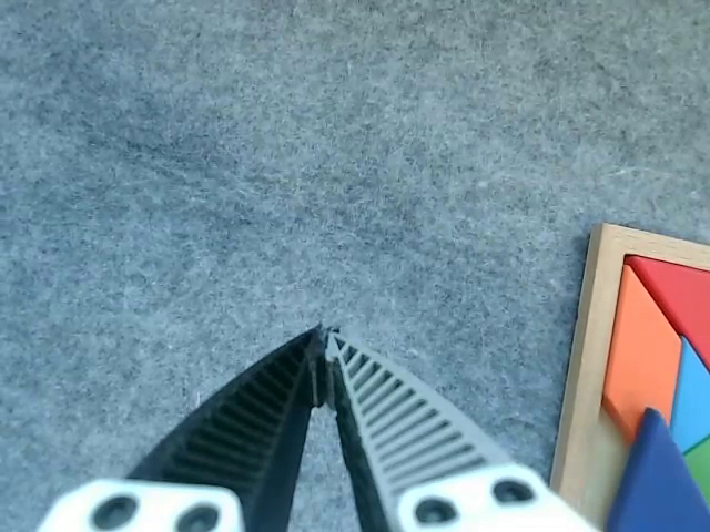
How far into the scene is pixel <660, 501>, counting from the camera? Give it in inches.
About 6.8 in
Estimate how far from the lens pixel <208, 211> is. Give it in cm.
About 18.8 cm
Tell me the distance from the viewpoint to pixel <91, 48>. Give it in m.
About 0.193 m
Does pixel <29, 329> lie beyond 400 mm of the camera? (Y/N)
N
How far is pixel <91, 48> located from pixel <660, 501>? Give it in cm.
About 26.6 cm
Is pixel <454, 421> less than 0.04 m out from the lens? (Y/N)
N
